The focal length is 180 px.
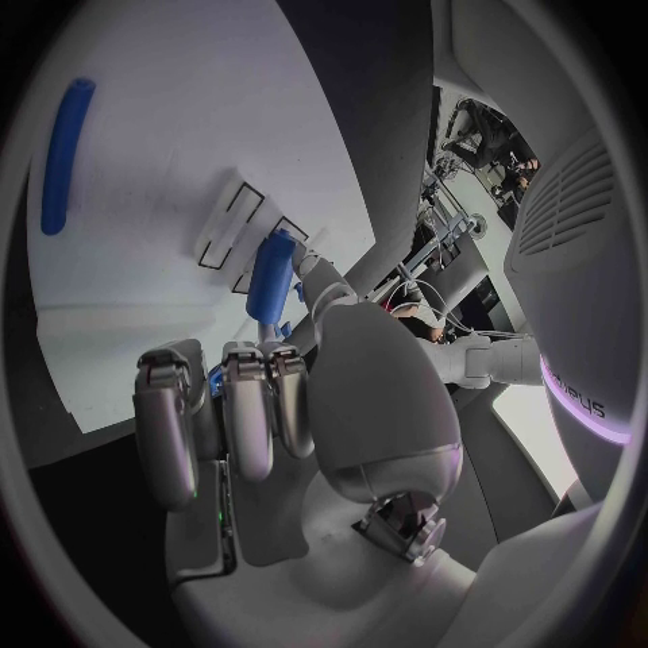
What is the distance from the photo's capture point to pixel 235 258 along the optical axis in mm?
124

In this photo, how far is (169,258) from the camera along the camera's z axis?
0.092m

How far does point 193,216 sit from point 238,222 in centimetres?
2.9

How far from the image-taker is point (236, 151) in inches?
3.00

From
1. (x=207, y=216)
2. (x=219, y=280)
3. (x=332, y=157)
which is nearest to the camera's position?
(x=207, y=216)

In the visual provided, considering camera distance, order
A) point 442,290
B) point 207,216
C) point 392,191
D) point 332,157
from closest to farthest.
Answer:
point 207,216
point 332,157
point 392,191
point 442,290

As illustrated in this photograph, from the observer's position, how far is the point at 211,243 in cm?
10.0

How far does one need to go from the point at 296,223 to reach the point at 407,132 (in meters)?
0.144

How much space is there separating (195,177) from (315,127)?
0.254 ft

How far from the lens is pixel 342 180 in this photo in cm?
14.5

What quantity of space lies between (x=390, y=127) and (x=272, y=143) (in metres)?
0.118

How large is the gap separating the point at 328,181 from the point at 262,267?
0.081m

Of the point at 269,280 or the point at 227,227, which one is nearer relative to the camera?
the point at 227,227

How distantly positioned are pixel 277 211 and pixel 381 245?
27.9cm

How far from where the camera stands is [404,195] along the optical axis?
0.796 ft

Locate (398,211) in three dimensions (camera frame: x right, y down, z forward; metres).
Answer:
(0.139, -0.158, 0.277)

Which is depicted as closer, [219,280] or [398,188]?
[219,280]

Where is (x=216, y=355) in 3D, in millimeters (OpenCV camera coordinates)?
(-151, 38, 241)

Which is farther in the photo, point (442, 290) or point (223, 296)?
point (442, 290)

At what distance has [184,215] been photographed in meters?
0.081

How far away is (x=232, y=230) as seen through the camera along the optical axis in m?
0.106

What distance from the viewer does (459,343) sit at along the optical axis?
37.4 centimetres

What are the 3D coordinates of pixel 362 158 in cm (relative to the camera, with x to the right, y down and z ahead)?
(3.9, -12.1, 13.7)
